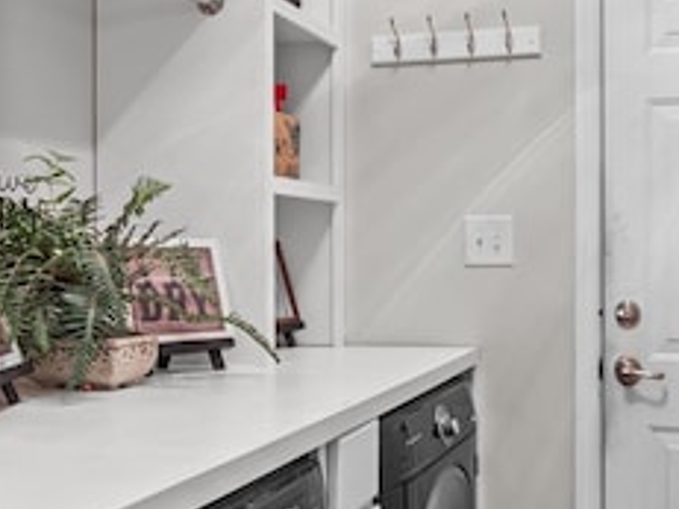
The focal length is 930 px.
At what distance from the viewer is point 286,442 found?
1.21 metres

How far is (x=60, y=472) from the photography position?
1042 millimetres

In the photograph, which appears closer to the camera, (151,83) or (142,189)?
(142,189)

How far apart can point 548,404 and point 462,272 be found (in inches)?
15.7

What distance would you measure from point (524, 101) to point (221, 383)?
106 cm

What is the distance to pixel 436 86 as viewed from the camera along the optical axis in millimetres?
2393

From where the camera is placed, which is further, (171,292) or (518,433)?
(518,433)

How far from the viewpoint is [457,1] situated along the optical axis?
7.85 feet

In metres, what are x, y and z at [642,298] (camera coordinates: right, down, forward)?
(0.74, 0.11, 2.16)

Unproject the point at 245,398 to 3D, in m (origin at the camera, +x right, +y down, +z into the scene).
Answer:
(-0.15, 0.24, 1.57)

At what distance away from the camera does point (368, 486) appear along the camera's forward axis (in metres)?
1.51

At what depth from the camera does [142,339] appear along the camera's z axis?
1.72 metres

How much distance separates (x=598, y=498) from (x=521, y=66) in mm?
1087

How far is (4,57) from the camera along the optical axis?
6.25 feet

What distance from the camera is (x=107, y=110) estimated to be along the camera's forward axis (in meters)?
2.19

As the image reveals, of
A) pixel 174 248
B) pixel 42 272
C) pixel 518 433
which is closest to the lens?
pixel 42 272

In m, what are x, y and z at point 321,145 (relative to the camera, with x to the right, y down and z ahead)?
(-0.03, -0.28, 2.49)

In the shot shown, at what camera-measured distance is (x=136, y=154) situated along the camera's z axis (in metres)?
2.15

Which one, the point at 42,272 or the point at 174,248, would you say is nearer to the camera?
the point at 42,272

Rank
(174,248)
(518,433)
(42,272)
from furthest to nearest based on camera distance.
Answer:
(518,433) > (174,248) > (42,272)

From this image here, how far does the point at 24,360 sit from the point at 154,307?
1.11 ft

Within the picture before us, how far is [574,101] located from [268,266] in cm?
85

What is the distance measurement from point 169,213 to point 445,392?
72 centimetres
